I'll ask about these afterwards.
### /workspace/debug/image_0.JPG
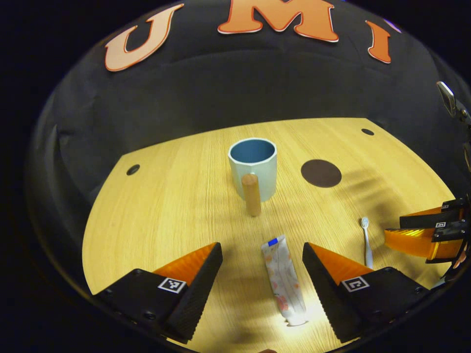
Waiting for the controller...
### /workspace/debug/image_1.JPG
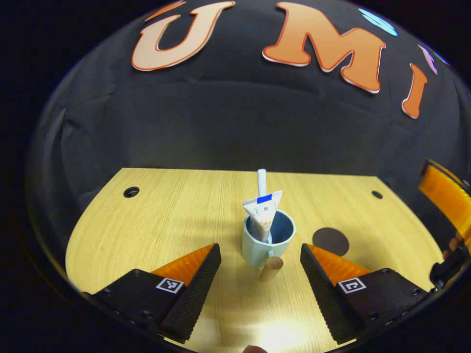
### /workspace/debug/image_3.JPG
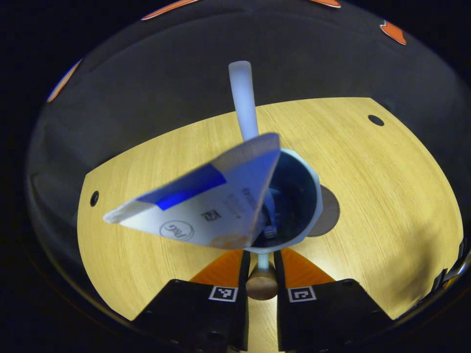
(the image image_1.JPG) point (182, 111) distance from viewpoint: 39.6 centimetres
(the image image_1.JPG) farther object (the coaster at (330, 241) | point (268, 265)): the coaster at (330, 241)
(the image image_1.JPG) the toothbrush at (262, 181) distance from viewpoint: 23.0 centimetres
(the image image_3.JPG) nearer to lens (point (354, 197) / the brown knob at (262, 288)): the brown knob at (262, 288)
